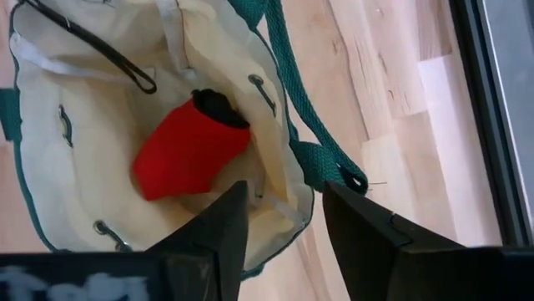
Up or down, going by the wrist camera, to point the end effector at the bag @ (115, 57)? Reply in plain English.
Go up to aim at the bag.
How big is the gap between the gripper tips and the red glove in m? Reply in plain English.
About 0.132m from the red glove.
Compute the distance along the gripper's forward axis from the finger tips to the bag. Use m. Reply in plain English.
Roughly 0.102m ahead of the tips.
Does the bag lie on the left-hand or right-hand side of the gripper? Reply in plain English.
Looks like left.
